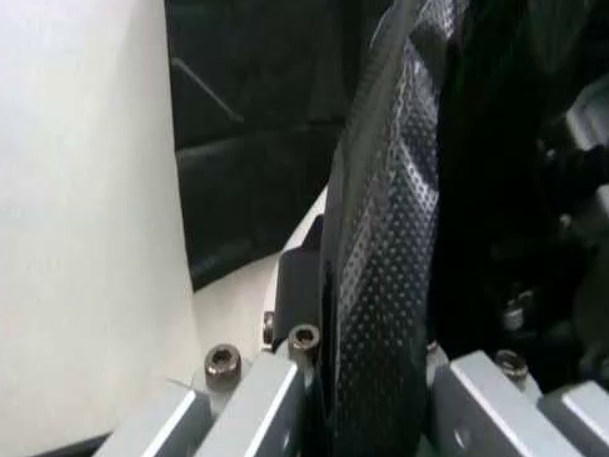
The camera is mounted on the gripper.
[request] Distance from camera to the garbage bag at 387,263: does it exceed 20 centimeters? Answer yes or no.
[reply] No.
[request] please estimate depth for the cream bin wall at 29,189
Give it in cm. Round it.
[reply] About 38 centimeters.
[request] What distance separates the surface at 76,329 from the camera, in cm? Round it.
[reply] I'd estimate 43 centimeters.
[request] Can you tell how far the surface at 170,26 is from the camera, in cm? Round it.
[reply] Around 35 centimeters.
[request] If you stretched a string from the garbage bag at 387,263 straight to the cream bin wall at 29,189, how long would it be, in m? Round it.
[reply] Somewhere around 0.41 meters.
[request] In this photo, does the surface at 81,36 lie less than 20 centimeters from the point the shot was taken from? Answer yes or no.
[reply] No.
